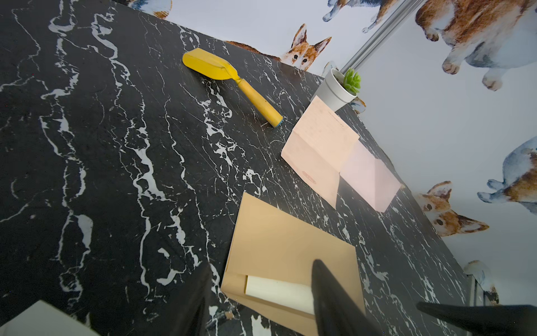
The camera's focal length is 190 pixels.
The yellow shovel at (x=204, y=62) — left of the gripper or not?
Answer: yes
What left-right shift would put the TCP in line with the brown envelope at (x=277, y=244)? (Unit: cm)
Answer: Something like 1.8 cm to the right.
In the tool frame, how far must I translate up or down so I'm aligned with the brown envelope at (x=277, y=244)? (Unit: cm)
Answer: Shift 10.7 cm down.
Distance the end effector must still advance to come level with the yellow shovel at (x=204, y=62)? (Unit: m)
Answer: Close to 0.288 m.
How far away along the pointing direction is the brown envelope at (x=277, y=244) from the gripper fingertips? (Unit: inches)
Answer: 4.3 in ahead.
